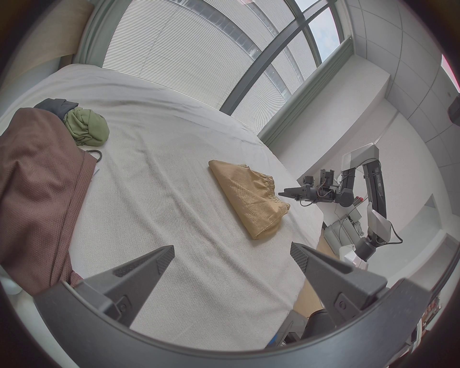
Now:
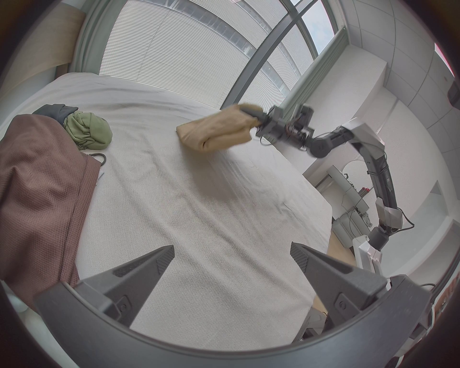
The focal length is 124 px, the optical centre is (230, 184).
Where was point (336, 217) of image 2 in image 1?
[328, 224]
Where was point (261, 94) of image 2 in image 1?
[262, 96]
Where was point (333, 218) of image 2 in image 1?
[325, 224]
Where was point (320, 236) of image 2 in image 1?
[307, 242]
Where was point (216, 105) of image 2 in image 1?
[216, 105]
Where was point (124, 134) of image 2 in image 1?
[121, 132]
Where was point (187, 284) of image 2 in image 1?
[168, 278]
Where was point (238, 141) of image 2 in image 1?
moved
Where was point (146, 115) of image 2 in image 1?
[143, 114]
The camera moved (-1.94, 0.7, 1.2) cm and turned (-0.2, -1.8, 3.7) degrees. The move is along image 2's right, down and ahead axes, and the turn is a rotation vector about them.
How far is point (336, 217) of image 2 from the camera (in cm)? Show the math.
Same point in image 1: (328, 224)
Lens distortion: too large to triangulate
Depth by eye ~ 195.4 cm
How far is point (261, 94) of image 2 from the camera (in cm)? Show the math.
Same point in image 1: (262, 96)
Lens distortion: too large to triangulate
Depth by eye ~ 137.1 cm
